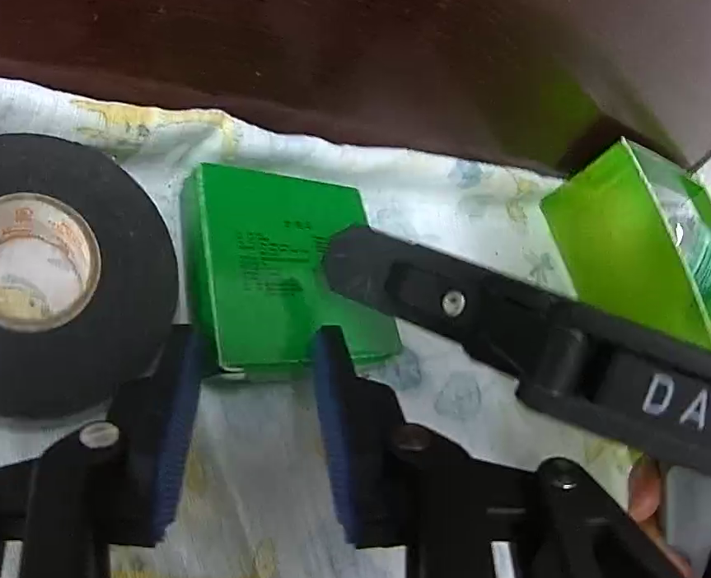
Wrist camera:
The spot at pixel [325, 509] — depth? In inches, please. -> 5.4 inches.
How far is the small green box at [285, 268] from me, looking through this camera? In inches, please. -> 5.4 inches.
Say how far the taller light-green box at [643, 244] is from the black tape roll at [25, 268]. In inches, please. -> 10.8 inches.
What is the true 3D distance from the small green box at [285, 268] to the spot at pixel [325, 509]? In inches, please. -> 2.8 inches.
distance from camera to the spot at pixel [470, 300]? In inches, please. -> 4.1 inches.
Which is further off, the black tape roll at [25, 268] or the taller light-green box at [643, 244]? -> The taller light-green box.
which is nearer, the spot at pixel [429, 46] or the spot at pixel [668, 179] -> The spot at pixel [429, 46].
